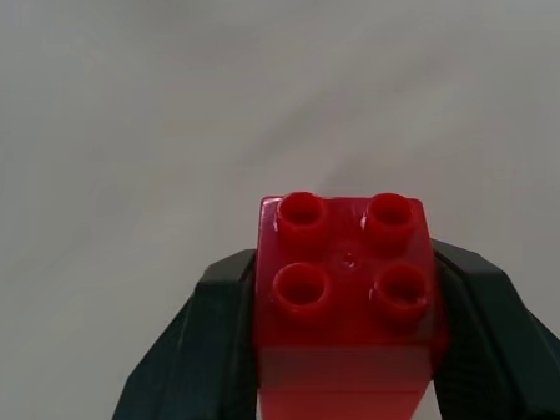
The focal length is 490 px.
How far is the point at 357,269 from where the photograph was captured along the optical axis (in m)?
0.079

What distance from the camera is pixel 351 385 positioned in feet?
0.272

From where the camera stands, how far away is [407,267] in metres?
0.074

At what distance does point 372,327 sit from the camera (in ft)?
0.240

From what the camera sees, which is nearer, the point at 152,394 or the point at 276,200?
the point at 152,394

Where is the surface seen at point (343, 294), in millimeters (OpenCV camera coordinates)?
(10, 13, 76)

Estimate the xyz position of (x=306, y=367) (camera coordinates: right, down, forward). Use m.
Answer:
(0.004, 0.025, 0.078)

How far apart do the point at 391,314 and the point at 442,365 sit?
14 millimetres

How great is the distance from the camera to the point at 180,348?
0.064 m

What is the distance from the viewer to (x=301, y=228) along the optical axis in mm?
80

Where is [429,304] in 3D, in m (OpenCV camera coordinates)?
(0.023, 0.014, 0.073)

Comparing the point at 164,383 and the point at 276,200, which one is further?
the point at 276,200

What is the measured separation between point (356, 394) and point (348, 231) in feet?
0.096

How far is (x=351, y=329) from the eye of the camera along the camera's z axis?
73 millimetres

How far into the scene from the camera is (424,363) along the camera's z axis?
0.248ft

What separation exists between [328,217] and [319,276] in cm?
1.2

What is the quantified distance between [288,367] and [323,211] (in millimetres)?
26

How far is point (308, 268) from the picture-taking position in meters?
0.075

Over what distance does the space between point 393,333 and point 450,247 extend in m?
0.023
